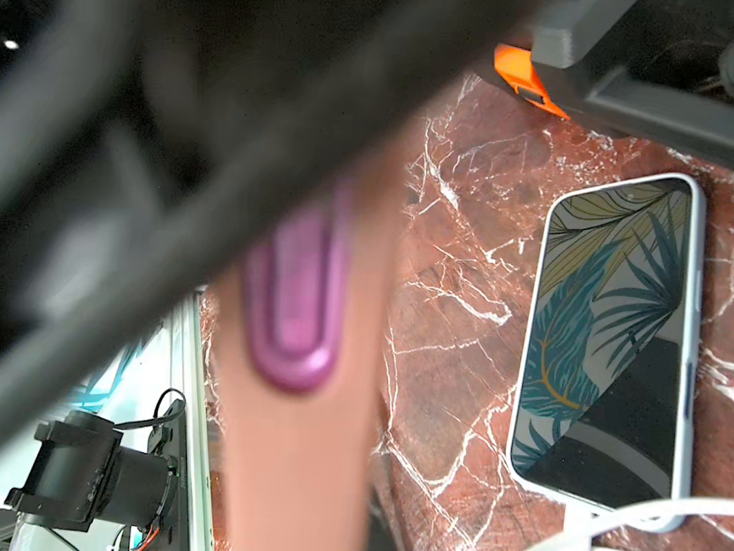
Prompt: Next: overall length of the phone @ (x=605, y=394). A rough figure will do.
Response: 6 inches.

Prompt: Camera-to-phone @ (x=605, y=394) range? A rough figure will do.
Response: 8 inches.

